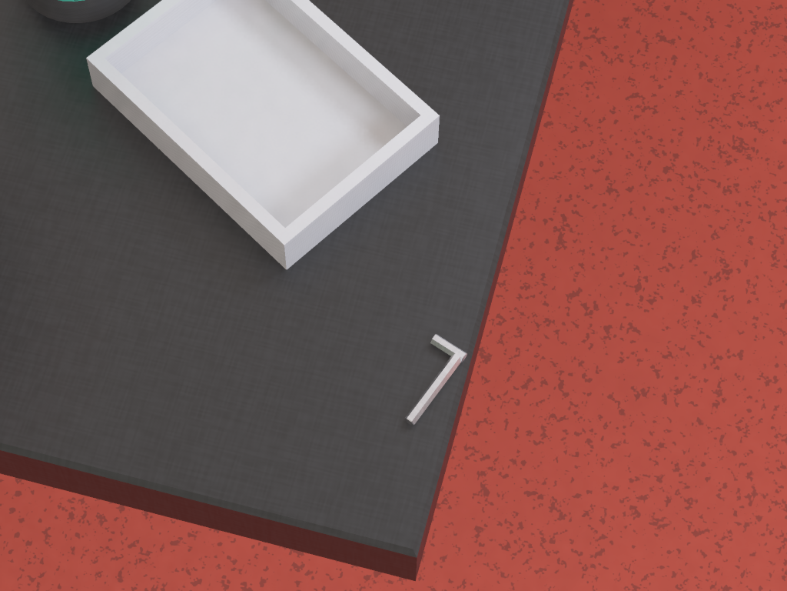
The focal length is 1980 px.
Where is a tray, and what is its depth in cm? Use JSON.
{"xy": [266, 112], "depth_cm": 75.5}
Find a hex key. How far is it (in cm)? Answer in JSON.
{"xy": [439, 379], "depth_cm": 70.6}
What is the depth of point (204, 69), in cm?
76.3
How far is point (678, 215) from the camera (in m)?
1.530
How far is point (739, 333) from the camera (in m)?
1.486
